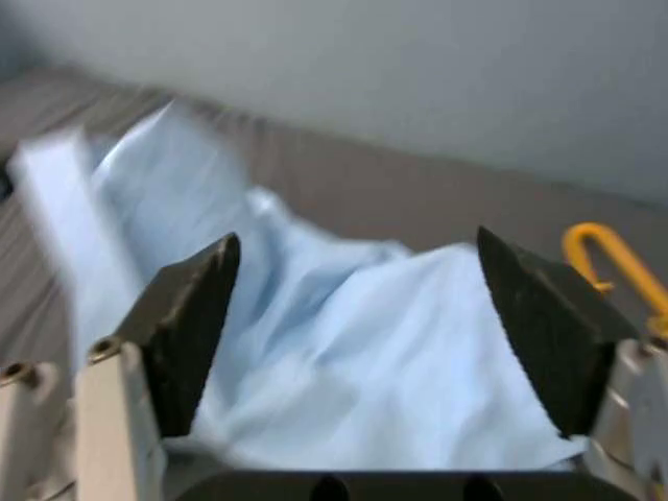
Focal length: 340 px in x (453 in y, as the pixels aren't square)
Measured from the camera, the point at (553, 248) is 0.426 meters away.
